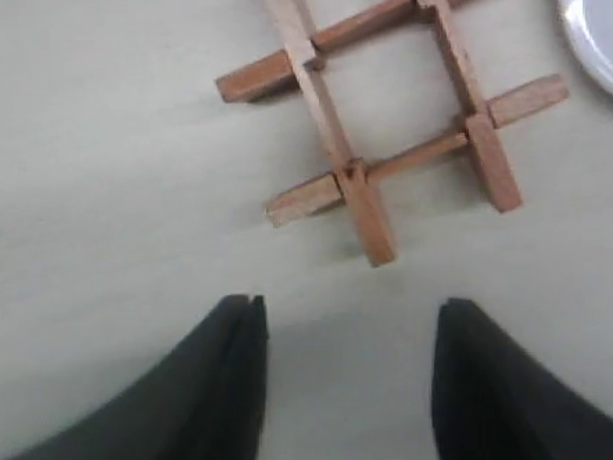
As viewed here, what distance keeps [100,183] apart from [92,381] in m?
0.056

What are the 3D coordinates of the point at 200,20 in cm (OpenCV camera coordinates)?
(-2.8, -5.5, 17.9)

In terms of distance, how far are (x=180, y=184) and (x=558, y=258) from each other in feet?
0.335

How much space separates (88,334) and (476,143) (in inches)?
4.68

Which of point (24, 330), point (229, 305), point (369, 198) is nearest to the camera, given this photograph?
point (229, 305)

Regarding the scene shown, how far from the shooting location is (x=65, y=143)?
190 millimetres

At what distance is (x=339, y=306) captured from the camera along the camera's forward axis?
18.6cm

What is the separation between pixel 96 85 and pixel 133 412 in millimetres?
127

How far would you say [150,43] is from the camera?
0.597 feet

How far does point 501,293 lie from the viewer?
7.06 inches

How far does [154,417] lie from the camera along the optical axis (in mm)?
79

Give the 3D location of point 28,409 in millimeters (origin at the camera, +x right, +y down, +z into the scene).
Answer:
(-78, 50, 203)

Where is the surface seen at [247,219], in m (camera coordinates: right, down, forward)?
(-0.016, -0.003, 0.186)

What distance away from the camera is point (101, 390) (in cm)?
19.9

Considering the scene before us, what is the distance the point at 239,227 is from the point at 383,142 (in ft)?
0.149

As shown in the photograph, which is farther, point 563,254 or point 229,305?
point 563,254

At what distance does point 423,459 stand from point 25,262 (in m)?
0.122

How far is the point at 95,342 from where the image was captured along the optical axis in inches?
7.77

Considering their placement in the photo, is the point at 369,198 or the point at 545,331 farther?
the point at 545,331

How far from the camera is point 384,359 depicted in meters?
0.187

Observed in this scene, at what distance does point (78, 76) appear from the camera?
0.186 meters

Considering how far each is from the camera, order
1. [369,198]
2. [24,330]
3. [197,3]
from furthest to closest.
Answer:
[24,330], [197,3], [369,198]

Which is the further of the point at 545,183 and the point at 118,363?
the point at 118,363
